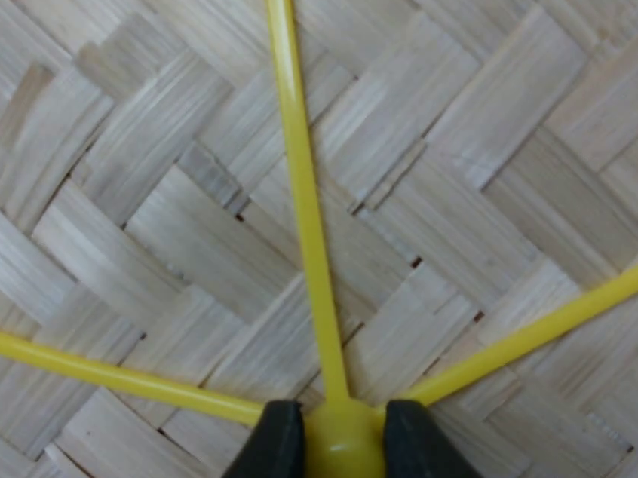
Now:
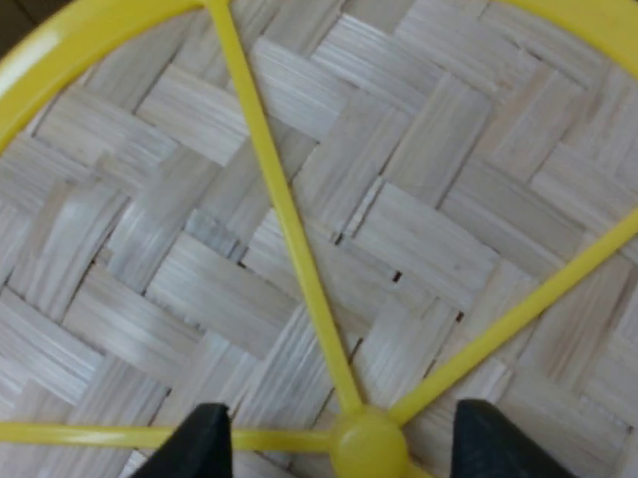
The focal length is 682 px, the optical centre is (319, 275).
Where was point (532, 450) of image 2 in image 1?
on the gripper
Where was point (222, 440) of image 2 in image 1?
on the gripper
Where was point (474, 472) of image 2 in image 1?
on the gripper
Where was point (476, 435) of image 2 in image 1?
on the gripper
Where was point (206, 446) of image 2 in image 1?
on the gripper
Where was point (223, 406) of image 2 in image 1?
on the gripper
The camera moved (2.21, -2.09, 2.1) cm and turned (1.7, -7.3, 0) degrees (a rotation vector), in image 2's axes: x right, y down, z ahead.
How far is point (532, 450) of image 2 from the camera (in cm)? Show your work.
Same point in image 1: it moves with the camera, so can't triangulate
Estimated depth ≈ 9.5 cm
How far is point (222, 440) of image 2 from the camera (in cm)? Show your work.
Same point in image 1: it moves with the camera, so can't triangulate
Estimated depth ≈ 10.6 cm
